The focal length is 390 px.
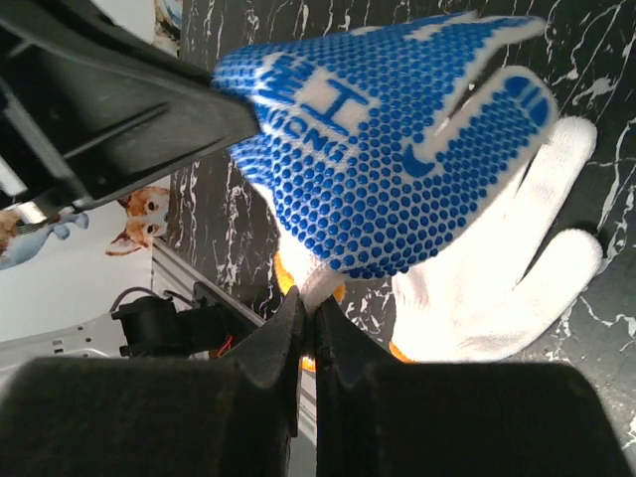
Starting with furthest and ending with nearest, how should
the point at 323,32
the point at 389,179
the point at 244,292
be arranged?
the point at 244,292 → the point at 323,32 → the point at 389,179

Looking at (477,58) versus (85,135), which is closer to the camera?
(477,58)

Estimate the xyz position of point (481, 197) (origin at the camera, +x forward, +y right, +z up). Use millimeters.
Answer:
(128, 54, 15)

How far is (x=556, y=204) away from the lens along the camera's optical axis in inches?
9.77

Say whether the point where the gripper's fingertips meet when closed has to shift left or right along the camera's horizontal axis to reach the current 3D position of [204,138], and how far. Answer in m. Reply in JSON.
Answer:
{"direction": "left", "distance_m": 0.043}

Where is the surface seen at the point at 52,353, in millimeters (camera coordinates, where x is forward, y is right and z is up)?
(419, -290, -120)

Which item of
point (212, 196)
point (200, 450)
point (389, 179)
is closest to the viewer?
point (200, 450)

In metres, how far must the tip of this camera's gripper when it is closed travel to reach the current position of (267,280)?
0.356

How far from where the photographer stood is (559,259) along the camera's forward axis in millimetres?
247

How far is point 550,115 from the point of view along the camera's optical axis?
0.137 metres

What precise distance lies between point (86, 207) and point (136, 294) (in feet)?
2.294

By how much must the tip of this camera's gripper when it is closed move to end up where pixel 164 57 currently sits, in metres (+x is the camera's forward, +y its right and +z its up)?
(0.006, -0.060, 0.094)

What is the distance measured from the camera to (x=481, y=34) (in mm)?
140

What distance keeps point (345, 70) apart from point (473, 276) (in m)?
0.208

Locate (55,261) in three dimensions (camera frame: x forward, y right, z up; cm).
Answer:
(68.8, -47.0, -3.4)

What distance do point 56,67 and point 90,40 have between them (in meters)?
0.017

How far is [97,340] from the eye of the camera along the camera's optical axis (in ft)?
1.474

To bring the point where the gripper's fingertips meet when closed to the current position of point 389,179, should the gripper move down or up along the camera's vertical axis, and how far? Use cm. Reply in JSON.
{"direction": "up", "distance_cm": 4.0}

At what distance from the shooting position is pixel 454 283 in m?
0.301

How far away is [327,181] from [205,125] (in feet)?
0.201

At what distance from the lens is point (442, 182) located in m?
0.127

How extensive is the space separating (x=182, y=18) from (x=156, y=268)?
0.466 meters

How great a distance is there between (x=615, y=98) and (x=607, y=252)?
0.294ft

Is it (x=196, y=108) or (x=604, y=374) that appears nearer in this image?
(x=196, y=108)

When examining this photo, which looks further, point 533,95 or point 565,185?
point 565,185

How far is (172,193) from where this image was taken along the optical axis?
0.718 meters

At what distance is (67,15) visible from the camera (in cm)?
15.2
